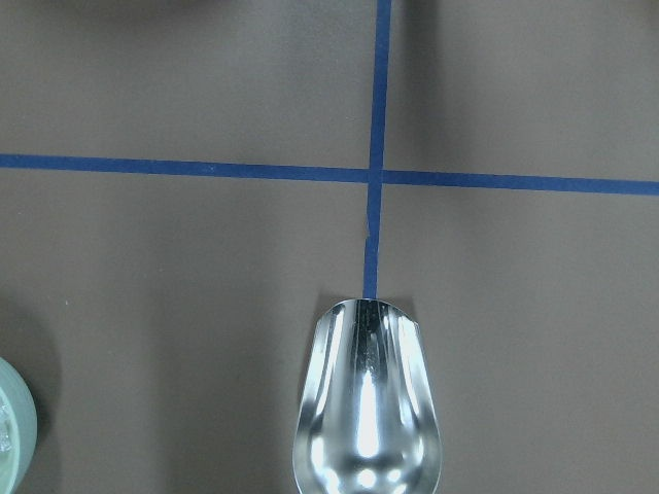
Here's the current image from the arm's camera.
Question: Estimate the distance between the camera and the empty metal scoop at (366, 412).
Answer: 12.7 inches

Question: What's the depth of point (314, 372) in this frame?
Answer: 13.2 inches

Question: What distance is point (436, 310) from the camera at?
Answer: 13.8 inches

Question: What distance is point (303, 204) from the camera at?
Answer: 13.7 inches

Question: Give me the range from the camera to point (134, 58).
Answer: 13.6 inches

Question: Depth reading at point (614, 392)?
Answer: 13.8 inches

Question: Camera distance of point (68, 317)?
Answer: 13.7 inches

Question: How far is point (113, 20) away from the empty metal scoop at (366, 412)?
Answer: 13.0 inches

